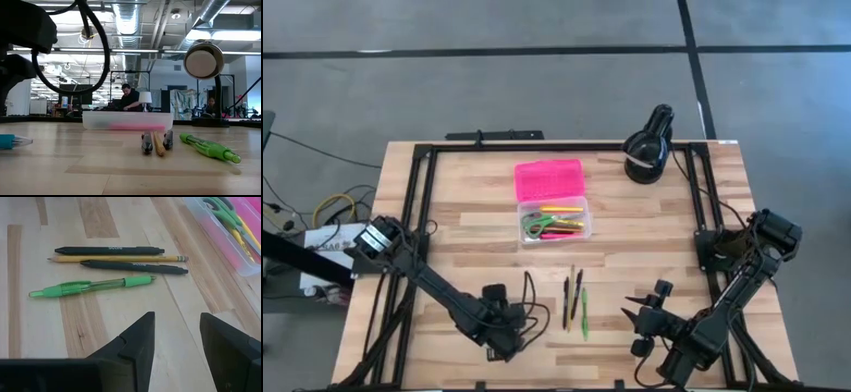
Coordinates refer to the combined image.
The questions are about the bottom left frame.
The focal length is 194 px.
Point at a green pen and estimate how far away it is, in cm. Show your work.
Position in the image: (91, 285)
Edge pixels: (28, 294), (153, 277)
Size in pixels = sqrt((153 - 28)^2 + (294 - 277)^2) = 126 px
Physical size ≈ 14.0 cm
Distance from the camera = focal length * physical size / size in pixels = 194 * 14.0 / 126 = 21.6 cm
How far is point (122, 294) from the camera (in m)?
0.23
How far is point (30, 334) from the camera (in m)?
0.18
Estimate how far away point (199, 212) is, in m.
0.37
